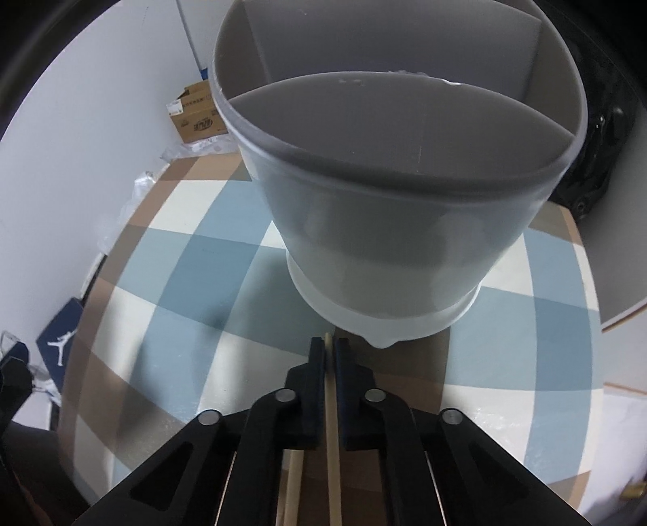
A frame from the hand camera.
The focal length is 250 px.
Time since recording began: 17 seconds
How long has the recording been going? It has been going for 17 seconds.
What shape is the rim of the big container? Round
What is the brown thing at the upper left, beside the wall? A cardboard box
What's the camera depth reading for the grey divided utensil holder located at (404, 226)? Roughly is fine. About 2 in
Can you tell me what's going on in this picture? A black gripper reaches over a table with a checked cover, with thin wooden sticks near its jaws and a pale divided container in front of it.
